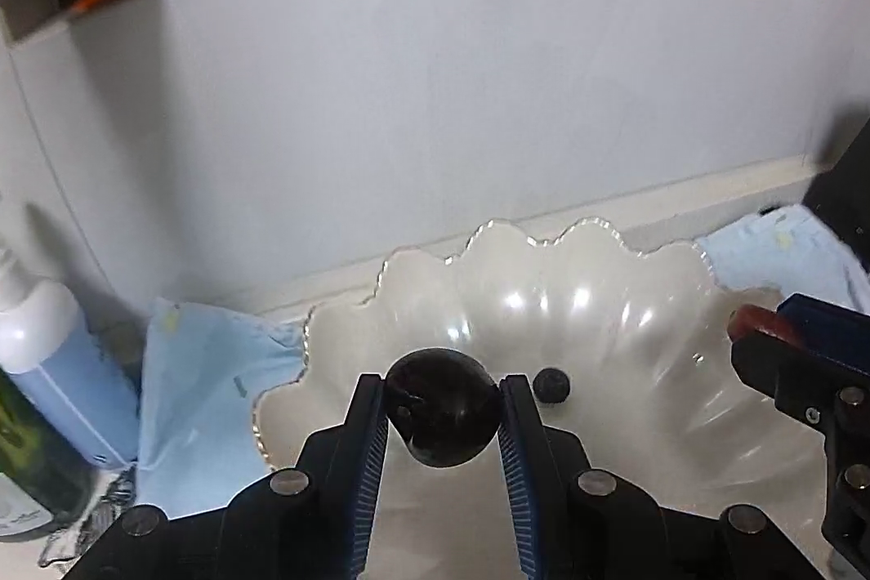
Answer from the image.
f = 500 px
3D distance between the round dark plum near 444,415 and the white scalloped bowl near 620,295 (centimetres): 22
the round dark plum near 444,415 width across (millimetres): 25
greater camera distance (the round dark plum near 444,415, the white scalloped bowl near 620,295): white scalloped bowl
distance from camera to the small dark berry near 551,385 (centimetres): 27
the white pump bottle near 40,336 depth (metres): 0.19
